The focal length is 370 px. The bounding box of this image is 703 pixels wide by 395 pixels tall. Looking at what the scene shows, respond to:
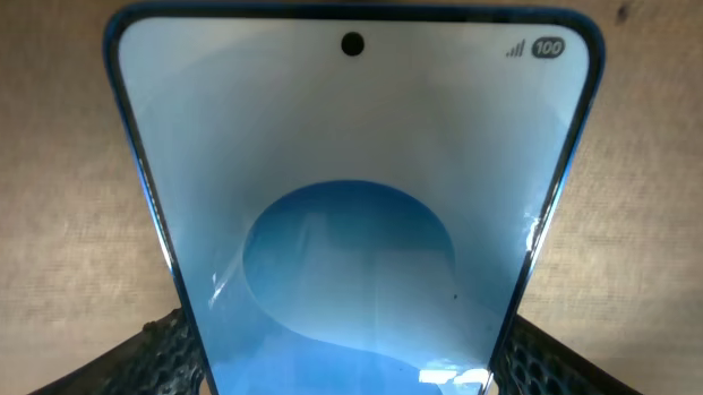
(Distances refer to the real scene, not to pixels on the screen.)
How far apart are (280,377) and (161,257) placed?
7.0cm

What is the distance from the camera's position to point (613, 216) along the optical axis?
0.123 m

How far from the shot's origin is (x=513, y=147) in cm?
6.2

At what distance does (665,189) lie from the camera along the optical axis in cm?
11.7

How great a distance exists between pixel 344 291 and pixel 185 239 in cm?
3.4

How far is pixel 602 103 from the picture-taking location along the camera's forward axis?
10.3 centimetres

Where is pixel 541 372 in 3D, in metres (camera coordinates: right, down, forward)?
(0.038, 0.035, 0.073)

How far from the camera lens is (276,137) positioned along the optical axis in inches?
2.48

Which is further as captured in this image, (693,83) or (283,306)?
(693,83)

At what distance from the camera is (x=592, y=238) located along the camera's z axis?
127 millimetres

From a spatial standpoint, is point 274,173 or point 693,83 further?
point 693,83

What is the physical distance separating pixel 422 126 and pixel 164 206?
5.0cm

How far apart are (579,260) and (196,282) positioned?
5.04 inches

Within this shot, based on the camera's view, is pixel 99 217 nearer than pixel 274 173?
No

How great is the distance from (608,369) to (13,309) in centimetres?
25.5

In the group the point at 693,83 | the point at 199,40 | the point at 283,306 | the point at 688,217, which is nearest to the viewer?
the point at 199,40

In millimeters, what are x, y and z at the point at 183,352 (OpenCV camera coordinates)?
(-38, 35, 83)

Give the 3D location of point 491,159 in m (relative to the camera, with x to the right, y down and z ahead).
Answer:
(0.024, -0.007, 0.063)

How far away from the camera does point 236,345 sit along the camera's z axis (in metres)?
0.085

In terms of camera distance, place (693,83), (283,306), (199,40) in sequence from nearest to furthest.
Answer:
1. (199,40)
2. (283,306)
3. (693,83)

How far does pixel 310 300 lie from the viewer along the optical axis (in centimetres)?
7.9

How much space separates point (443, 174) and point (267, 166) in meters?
0.031

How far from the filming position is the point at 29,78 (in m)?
0.101
